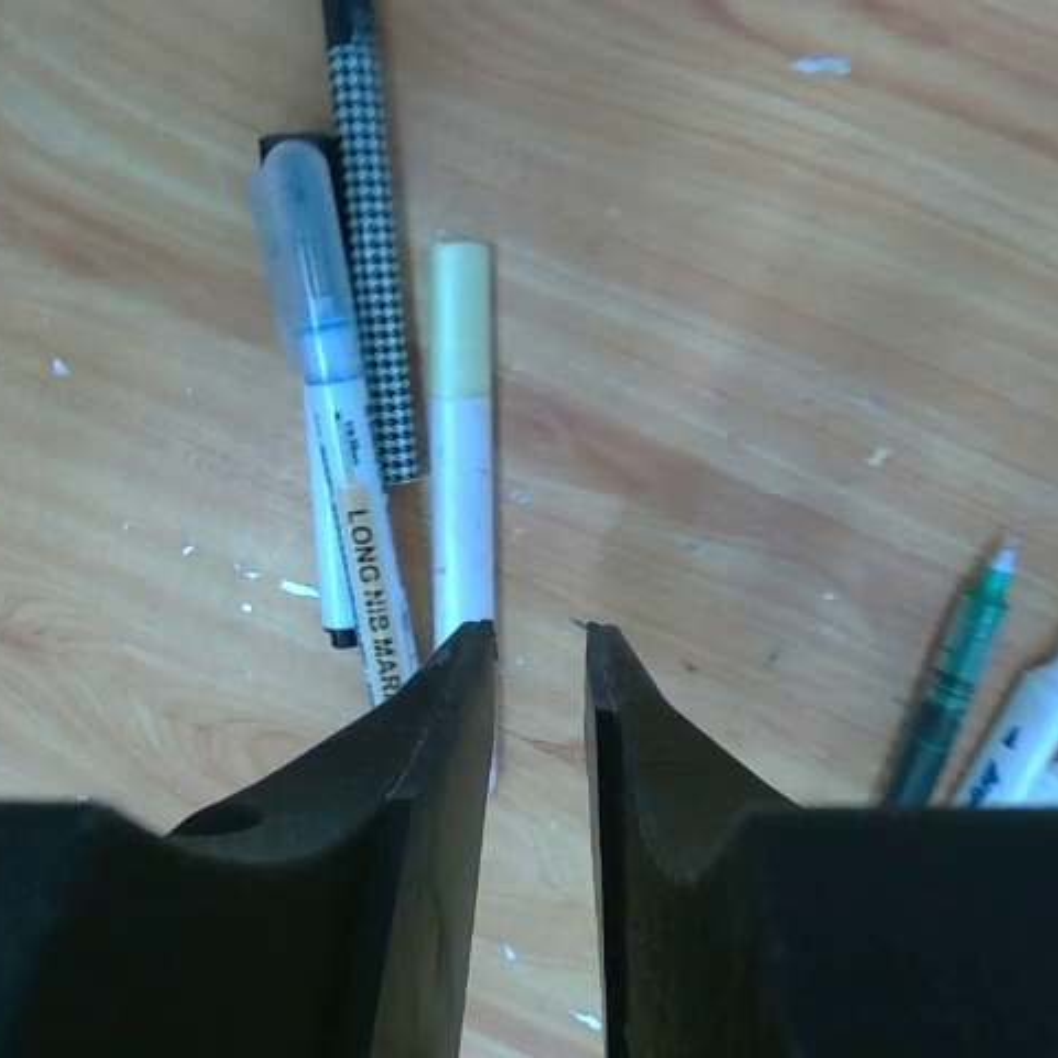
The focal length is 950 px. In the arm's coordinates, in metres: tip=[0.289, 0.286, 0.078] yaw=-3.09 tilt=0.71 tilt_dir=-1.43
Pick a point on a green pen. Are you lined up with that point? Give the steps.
Green pen: at (986, 605)
Where the gripper would land if it went straight down: (572, 571)
Error right in the picture: about 0.085 m
Error up in the picture: about -0.004 m
Picture right, in the arm's axes = (cos(yaw), sin(yaw)) = (cos(-3.09), sin(-3.09)) = (-0.999, -0.052)
Picture up, in the arm's axes = (-sin(yaw), cos(yaw)) = (0.052, -0.999)
Move = error right * picture right + error up * picture up = 0.085 * (-0.999, -0.052) + (-0.004) * (0.052, -0.999) = (-0.085, 0.000) m
Goal = tip + move = (0.289, 0.286) + (-0.085, 0.000) = (0.204, 0.286) m
Distance to move = sqrt((-0.085)^2 + 0.000^2) = 0.085 m
Lined up (within 0.02 m)? 0.085 >= 0.02, so no
